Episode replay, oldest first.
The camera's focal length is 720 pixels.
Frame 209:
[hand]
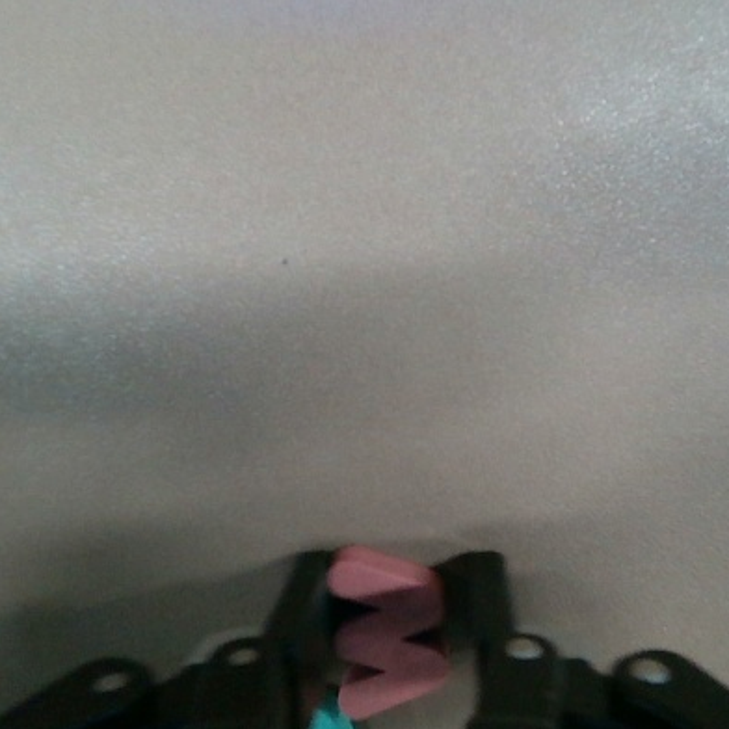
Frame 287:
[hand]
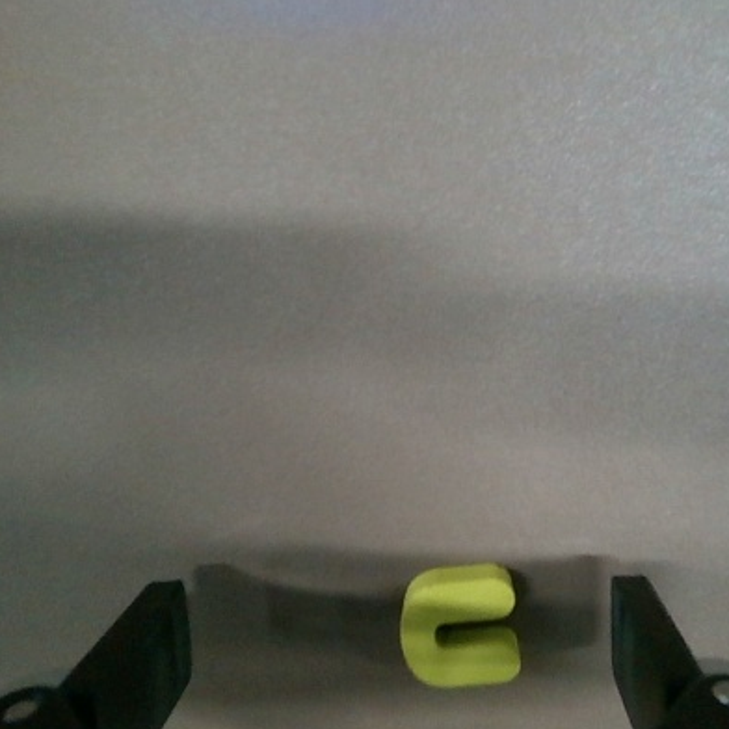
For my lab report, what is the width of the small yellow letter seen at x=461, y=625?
2.4 cm
